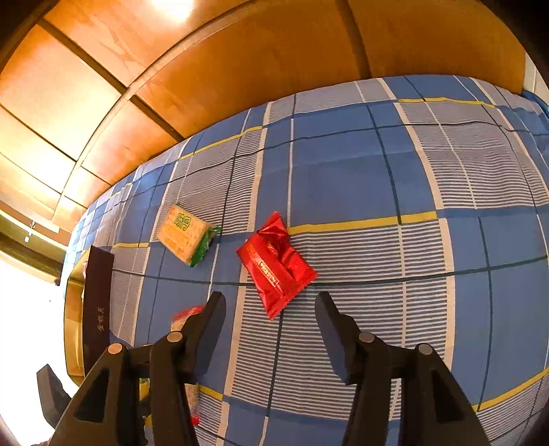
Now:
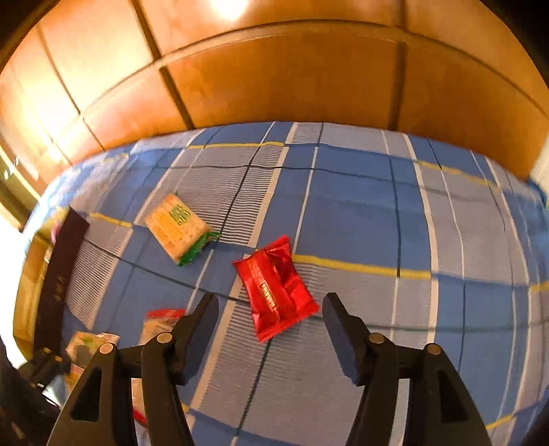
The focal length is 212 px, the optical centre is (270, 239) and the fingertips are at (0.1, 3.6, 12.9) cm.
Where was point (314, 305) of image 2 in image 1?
[312, 272]
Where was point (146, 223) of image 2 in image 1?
[159, 238]
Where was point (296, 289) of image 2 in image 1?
[292, 260]
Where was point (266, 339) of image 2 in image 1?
[276, 315]
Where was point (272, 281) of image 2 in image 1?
[269, 259]
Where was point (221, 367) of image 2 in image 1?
[243, 351]
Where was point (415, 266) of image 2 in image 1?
[417, 209]
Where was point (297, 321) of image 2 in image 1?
[299, 292]
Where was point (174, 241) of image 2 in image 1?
[182, 246]
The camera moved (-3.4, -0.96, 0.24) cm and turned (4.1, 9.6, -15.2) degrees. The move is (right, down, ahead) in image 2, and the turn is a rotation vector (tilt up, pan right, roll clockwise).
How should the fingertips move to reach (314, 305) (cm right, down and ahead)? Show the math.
Match in image 1: (312, 272)
Lens distortion: small
With the camera's turn undone = (312, 272) rotated by (-4.1, -9.6, 15.2) degrees = (265, 292)
Parallax in x = 265 − 314 = -49 px
Pixels from centre = 265 − 270 = -5 px
Depth = (focal length × move right − pixels from centre × move ahead) ÷ parallax = (212 × (-3.4) − (-5) × 0.24) ÷ (-49) = (-720.8 − (-1.2)) ÷ (-49) = -719.6 ÷ (-49) = 14.7 cm
Right of the camera ≈ 3.2 cm
Down from the camera ≈ 4.8 cm
From the fingertips = (right, down, depth) − fingertips = (3.2, 4.8, 14.7) − (0.1, 3.6, 12.9) = (3.1, 1.2, 1.8) cm
Between the fingers? maybe
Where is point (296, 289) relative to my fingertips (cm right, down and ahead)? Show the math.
Match in image 1: (292, 260)
Lens distortion: small
With the camera's turn undone = (292, 260) rotated by (-4.1, -9.6, 15.2) degrees = (248, 276)
Parallax in x = 248 − 296 = -48 px
Pixels from centre = 248 − 270 = -22 px
Depth = (focal length × move right − pixels from centre × move ahead) ÷ parallax = (212 × (-3.4) − (-22) × 0.24) ÷ (-48) = (-720.8 − (-5.28)) ÷ (-48) = -715.52 ÷ (-48) = 14.9 cm
Right of the camera = (x − centre x) × depth ÷ focal length = (296 − 270) × 14.9 ÷ 212 = 1.8 cm
Down from the camera = (y − centre y) × depth ÷ focal length = (289 − 239) × 14.9 ÷ 212 = 3.5 cm
From the fingertips = (right, down, depth) − fingertips = (1.8, 3.5, 14.9) − (0.1, 3.6, 12.9) = (1.7, -0.1, 2.0) cm
Between the fingers? no
